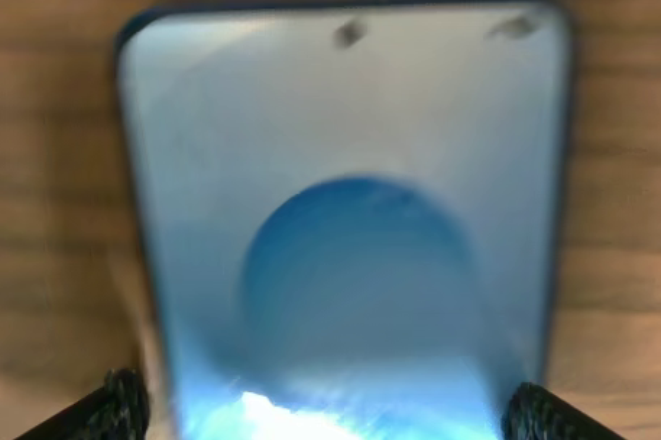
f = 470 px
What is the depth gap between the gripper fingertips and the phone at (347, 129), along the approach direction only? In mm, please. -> 16 mm
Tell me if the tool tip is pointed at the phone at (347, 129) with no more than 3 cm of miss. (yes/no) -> no
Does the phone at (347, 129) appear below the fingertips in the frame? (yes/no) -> no
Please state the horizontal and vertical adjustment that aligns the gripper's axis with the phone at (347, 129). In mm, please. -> 5 mm to the right; 53 mm up
